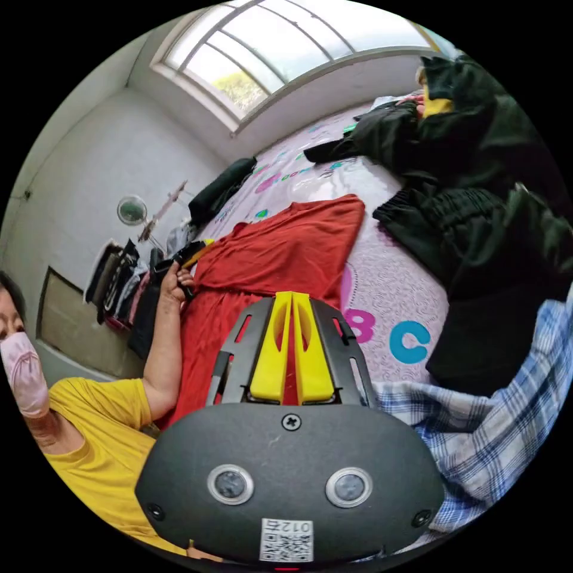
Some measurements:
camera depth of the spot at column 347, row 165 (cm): 36.5
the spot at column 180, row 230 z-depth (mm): 1144
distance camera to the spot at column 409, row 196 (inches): 7.5
